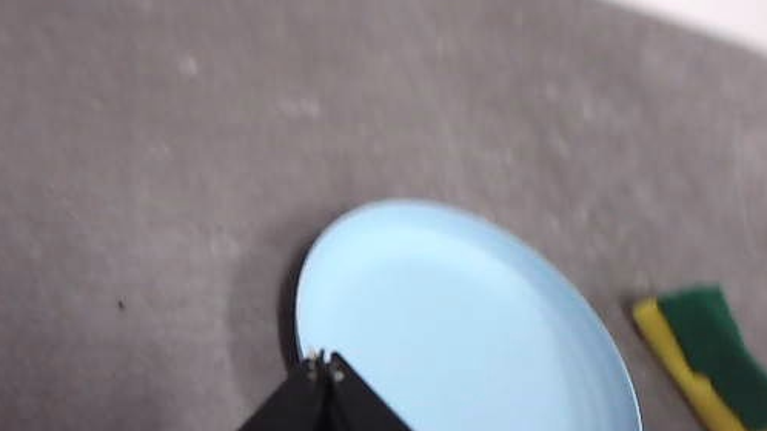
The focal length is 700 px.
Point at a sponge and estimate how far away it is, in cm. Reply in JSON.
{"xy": [721, 367], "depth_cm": 43.9}
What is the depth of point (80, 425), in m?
0.277
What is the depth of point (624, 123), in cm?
67.2
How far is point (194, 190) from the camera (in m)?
0.384
